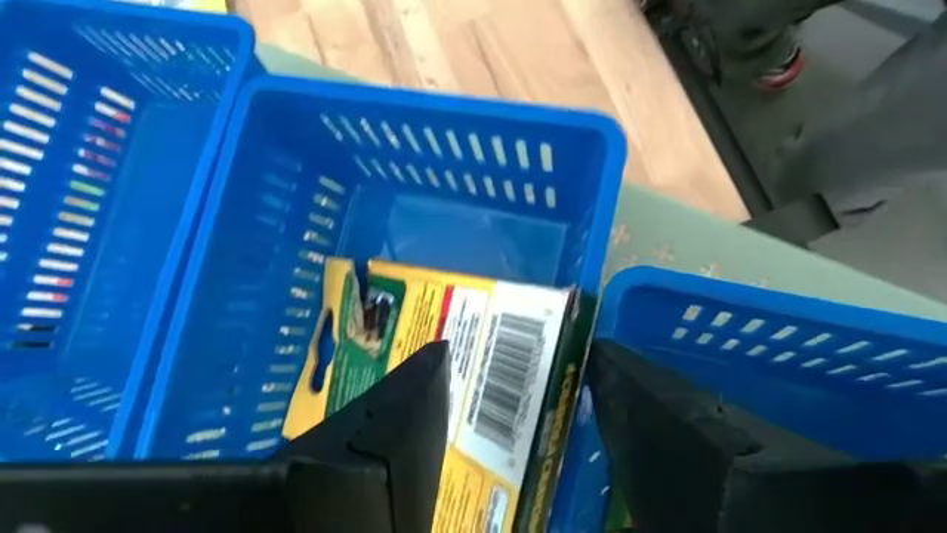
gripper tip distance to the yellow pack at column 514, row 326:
0.7cm
